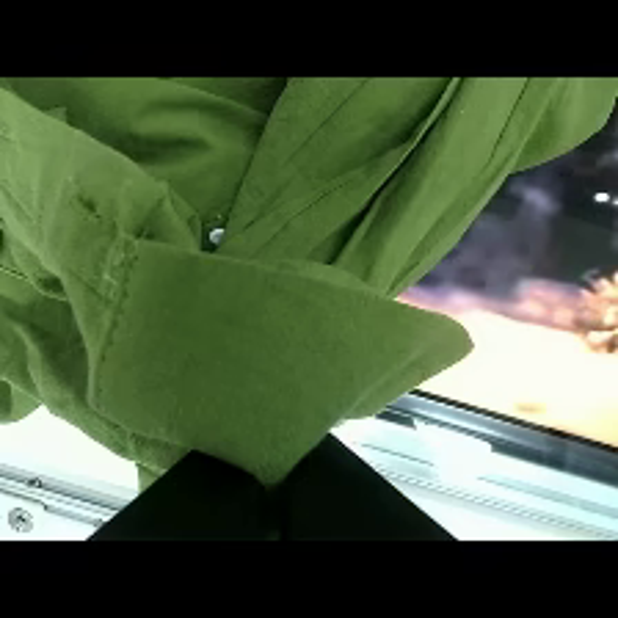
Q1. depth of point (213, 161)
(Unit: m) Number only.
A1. 0.324

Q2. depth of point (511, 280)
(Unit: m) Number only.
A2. 0.360

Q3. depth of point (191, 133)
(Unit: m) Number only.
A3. 0.322

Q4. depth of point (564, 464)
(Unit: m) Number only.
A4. 0.397

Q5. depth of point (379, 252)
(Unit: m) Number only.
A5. 0.314

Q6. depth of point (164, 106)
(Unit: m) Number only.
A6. 0.324

